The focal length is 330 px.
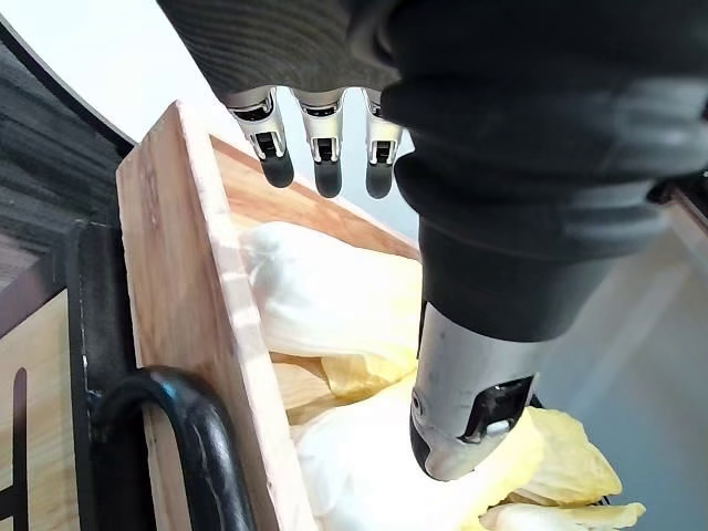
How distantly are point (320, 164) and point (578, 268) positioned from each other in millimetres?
156

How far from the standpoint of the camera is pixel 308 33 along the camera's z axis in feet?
0.226

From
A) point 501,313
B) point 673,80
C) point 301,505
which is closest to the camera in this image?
point 673,80

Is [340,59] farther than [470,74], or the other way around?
[340,59]

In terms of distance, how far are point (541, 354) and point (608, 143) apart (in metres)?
0.046

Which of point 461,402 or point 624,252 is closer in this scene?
point 624,252

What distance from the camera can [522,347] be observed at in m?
0.070

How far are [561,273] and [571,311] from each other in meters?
0.012

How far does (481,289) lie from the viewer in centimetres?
6.4

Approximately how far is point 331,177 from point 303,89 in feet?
0.347

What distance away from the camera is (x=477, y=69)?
0.149 feet

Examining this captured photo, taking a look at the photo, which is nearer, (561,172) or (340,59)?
(561,172)

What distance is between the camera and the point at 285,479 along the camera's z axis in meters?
0.104

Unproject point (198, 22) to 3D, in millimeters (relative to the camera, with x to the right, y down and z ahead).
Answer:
(-35, -53, 70)

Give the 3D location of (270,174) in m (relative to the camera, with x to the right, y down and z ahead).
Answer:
(-0.050, -0.054, 0.178)

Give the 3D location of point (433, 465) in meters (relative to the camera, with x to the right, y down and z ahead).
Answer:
(0.020, 0.056, 0.099)

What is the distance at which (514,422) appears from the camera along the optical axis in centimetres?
8.7

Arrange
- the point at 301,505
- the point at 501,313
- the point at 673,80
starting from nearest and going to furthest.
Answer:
the point at 673,80, the point at 501,313, the point at 301,505

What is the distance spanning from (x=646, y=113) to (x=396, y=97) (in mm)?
34

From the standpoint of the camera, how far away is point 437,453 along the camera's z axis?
0.308ft

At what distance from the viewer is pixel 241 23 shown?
0.227 feet

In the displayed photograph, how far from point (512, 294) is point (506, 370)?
0.021 m

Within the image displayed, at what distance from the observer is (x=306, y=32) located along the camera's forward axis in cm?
6.9
